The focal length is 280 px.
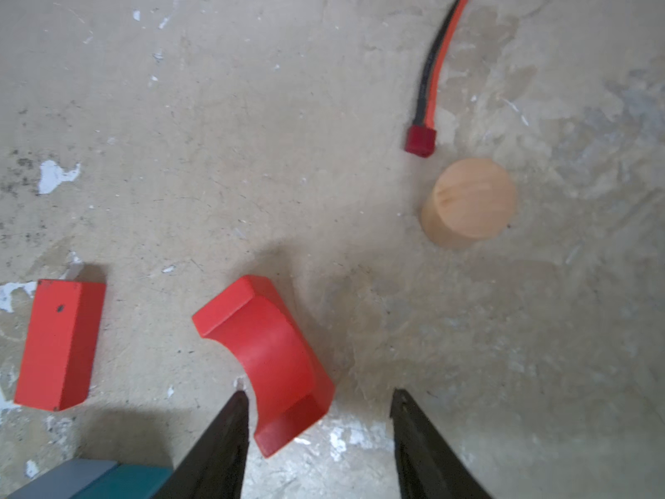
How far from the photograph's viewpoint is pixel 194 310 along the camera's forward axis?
0.145 meters

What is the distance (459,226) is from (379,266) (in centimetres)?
4.2

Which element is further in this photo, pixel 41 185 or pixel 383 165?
pixel 41 185

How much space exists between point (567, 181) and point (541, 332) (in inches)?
2.61

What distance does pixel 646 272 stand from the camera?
0.127m

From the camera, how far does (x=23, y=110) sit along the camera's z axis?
176 millimetres

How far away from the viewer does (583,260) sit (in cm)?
13.0

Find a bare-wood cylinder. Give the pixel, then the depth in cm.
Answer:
(469, 203), 10.9 cm

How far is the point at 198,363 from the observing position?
14.2 centimetres

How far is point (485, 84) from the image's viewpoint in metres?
0.145

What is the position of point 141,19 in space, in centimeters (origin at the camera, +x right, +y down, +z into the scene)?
(-12.4, -13.9, 17.5)

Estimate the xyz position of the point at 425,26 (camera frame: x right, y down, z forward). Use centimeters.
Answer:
(4.9, -11.2, 15.2)

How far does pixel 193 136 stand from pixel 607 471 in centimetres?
24.5

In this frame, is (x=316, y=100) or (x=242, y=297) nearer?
(x=242, y=297)

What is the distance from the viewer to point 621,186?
0.133 metres

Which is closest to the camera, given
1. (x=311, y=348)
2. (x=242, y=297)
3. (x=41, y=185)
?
(x=242, y=297)

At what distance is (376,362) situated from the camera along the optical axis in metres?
0.134

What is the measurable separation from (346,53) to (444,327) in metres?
0.144

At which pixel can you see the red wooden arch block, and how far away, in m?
[269,358], 0.124 m

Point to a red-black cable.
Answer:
(420, 140)
